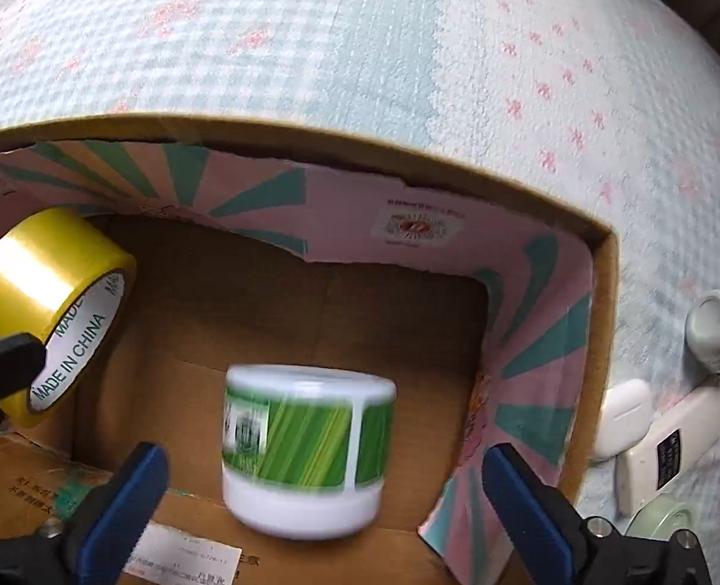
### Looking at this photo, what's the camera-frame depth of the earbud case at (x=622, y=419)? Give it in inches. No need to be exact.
7 in

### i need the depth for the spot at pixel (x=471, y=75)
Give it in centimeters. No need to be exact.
20 cm

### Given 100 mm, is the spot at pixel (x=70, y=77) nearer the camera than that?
no

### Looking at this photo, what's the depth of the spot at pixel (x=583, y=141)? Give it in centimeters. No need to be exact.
20 cm

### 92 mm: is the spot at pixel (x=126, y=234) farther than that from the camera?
yes

